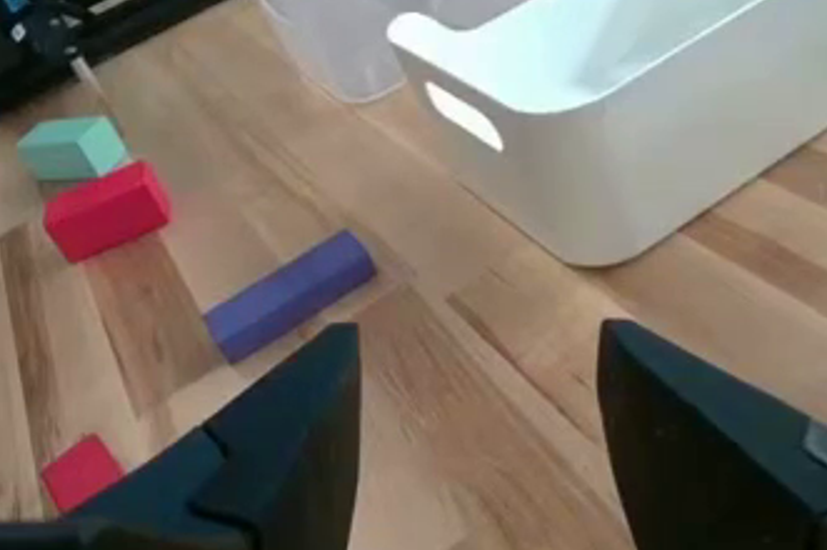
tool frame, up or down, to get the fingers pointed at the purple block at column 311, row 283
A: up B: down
B

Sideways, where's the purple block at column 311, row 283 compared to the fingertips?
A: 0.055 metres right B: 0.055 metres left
B

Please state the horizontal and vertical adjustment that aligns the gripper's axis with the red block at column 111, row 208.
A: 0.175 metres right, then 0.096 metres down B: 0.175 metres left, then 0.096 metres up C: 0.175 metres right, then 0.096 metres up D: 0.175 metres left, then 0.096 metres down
D

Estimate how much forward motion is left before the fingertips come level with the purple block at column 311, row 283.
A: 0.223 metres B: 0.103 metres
A

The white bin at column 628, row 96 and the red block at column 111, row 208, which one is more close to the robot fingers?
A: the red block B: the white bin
B

